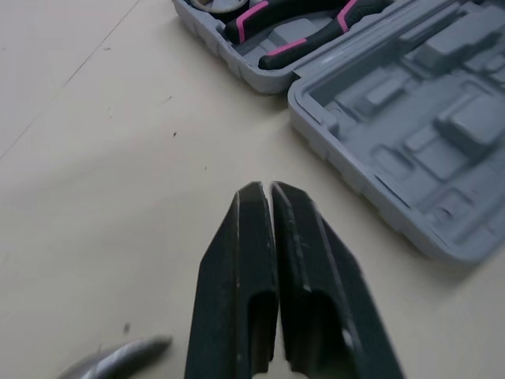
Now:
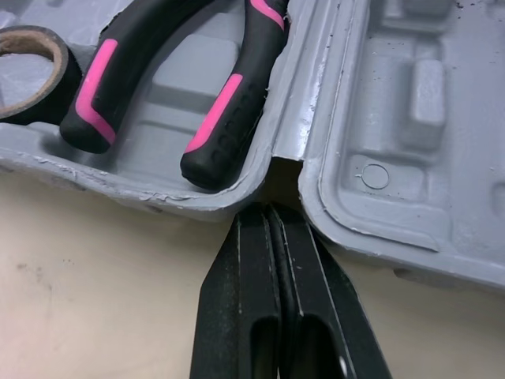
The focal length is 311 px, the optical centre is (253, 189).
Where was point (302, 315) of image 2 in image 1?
on the gripper
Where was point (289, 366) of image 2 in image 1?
on the gripper
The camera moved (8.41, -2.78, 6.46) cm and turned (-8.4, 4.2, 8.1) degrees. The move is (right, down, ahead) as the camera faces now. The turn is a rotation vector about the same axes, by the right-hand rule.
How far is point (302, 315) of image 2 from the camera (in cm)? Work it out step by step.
Same point in image 1: it moves with the camera, so can't triangulate
Depth ~ 5.6 cm
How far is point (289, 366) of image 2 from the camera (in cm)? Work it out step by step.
Same point in image 1: it moves with the camera, so can't triangulate
Depth ~ 6.1 cm
